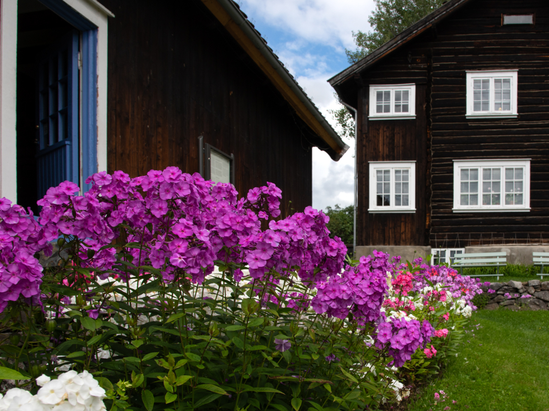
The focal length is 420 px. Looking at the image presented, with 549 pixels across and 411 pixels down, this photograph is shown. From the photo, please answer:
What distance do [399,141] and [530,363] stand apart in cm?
825

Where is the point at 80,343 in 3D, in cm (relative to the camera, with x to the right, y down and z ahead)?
(-67, 48, 151)

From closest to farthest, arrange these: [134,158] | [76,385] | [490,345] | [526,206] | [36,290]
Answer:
[76,385]
[36,290]
[134,158]
[490,345]
[526,206]

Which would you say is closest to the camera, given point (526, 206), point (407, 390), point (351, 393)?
point (351, 393)

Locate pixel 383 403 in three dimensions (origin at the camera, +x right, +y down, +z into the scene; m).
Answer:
(0.75, 1.36, 2.83)

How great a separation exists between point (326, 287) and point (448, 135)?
1119cm

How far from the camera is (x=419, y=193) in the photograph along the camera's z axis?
11.7 meters

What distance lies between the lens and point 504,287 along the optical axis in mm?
8837

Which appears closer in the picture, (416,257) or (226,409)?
(226,409)

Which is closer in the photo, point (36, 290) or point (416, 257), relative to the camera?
point (36, 290)

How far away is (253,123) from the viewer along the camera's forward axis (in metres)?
7.06

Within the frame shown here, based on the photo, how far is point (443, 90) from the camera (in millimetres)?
11519

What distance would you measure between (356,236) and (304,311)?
10325 mm

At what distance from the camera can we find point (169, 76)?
4783mm

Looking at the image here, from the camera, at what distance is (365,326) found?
6.27 feet

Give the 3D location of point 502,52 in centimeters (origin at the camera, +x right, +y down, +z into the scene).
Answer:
(643, -433, 1135)

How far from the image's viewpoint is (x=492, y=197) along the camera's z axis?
11.3 meters

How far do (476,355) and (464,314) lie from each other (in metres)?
0.45

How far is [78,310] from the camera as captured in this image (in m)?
1.57

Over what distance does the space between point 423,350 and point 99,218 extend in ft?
9.41

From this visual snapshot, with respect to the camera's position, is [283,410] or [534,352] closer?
[283,410]

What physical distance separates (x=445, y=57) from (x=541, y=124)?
129 inches

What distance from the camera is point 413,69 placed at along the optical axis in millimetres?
11758
